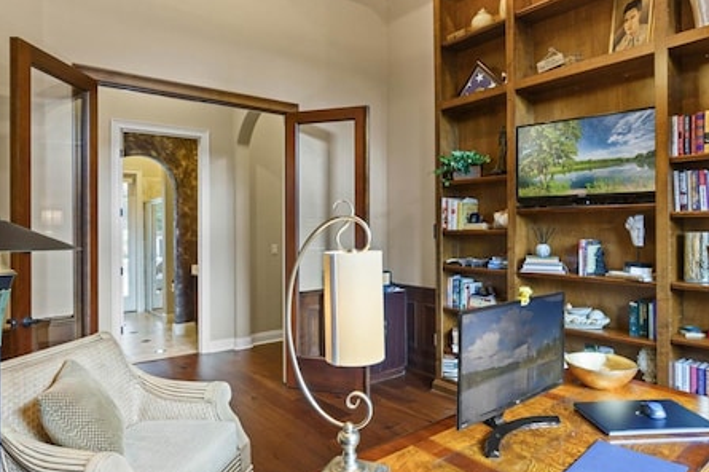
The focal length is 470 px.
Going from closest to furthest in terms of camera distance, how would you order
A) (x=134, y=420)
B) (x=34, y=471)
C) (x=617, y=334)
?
(x=34, y=471)
(x=134, y=420)
(x=617, y=334)

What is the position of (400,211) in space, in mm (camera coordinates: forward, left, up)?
(4445, -454, 240)

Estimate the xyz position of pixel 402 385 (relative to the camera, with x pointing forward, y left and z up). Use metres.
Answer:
(4.03, -0.42, -1.28)

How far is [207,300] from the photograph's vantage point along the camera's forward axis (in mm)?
5190

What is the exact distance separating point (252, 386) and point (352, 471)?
317 cm

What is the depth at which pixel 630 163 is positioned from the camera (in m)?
2.62

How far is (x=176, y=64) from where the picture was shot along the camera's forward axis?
3.52 meters

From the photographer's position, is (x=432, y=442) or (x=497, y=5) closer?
(x=432, y=442)

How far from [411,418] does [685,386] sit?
1.71m

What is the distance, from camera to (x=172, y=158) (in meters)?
6.32

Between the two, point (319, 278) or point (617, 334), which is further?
point (319, 278)

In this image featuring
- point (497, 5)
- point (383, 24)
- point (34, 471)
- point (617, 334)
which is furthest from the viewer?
point (383, 24)

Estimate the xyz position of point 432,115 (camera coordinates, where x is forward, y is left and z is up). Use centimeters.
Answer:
(415, -72, 109)

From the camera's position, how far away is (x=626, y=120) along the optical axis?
2.62 m

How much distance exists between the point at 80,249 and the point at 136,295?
518cm

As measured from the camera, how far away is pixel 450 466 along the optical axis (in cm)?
123

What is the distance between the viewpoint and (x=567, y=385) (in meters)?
1.78

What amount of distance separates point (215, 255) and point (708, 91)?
4.57 meters

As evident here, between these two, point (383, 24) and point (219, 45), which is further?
point (383, 24)

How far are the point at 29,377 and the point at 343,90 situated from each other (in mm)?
3360

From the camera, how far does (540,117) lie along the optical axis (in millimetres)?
3291

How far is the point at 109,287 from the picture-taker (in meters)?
4.56

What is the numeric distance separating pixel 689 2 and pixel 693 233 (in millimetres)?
1320
